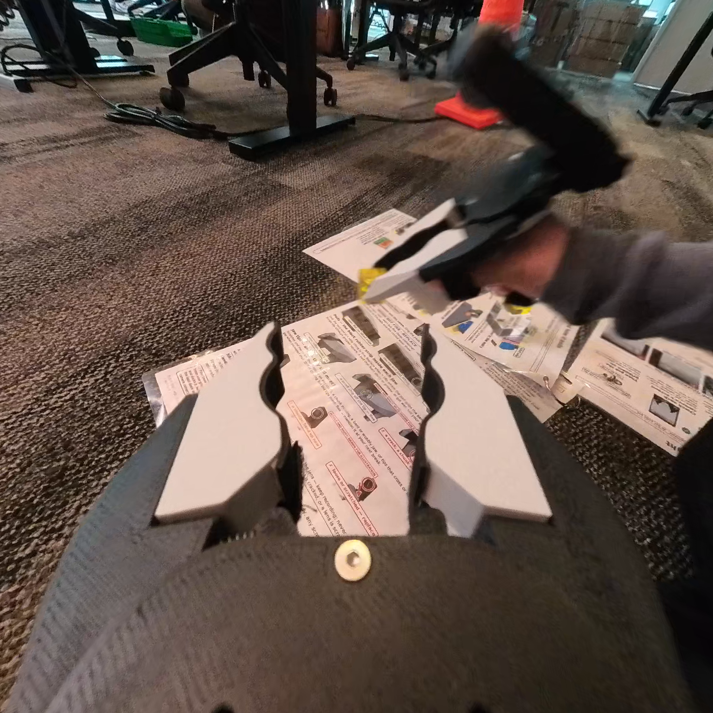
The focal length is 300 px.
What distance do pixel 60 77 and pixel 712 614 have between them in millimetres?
2032

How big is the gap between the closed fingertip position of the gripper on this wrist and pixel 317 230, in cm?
49.4

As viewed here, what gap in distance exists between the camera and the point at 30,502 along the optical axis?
0.793ft

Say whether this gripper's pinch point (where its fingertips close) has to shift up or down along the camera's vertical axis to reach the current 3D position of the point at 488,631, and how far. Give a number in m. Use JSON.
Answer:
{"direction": "down", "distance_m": 0.054}

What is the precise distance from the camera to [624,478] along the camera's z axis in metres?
0.309

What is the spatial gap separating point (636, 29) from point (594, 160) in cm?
692.7

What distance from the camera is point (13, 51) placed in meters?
1.335

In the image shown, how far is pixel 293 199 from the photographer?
65.5cm

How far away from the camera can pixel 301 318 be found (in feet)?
1.360

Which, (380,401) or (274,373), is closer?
(274,373)

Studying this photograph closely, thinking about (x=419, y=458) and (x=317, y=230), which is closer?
(x=419, y=458)

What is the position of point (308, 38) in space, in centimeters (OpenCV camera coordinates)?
(-12.6, -83.0, 78.1)

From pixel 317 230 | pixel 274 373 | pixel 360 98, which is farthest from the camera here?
pixel 360 98

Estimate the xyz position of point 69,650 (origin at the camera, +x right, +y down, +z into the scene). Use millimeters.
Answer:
(-42, 43, 44)

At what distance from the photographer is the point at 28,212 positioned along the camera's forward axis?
1.697ft

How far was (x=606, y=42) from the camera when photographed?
4.286 meters

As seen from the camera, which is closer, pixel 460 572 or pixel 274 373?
pixel 460 572

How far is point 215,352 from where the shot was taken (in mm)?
361

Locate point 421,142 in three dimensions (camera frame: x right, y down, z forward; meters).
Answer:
(0.235, -0.772, 1.079)

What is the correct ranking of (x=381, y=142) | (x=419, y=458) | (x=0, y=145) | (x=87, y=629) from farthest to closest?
(x=381, y=142)
(x=0, y=145)
(x=419, y=458)
(x=87, y=629)

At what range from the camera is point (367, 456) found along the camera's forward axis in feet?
0.969

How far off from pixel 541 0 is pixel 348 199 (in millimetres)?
6636

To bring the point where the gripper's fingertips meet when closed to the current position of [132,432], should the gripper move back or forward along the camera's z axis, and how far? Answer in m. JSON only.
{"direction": "forward", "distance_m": 0.136}

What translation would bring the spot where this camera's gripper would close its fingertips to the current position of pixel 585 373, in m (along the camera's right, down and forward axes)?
(0.304, 0.038, 0.245)

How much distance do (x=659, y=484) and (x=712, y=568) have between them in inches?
2.94

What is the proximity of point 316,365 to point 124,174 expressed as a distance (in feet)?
2.205

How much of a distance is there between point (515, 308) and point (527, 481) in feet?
1.528
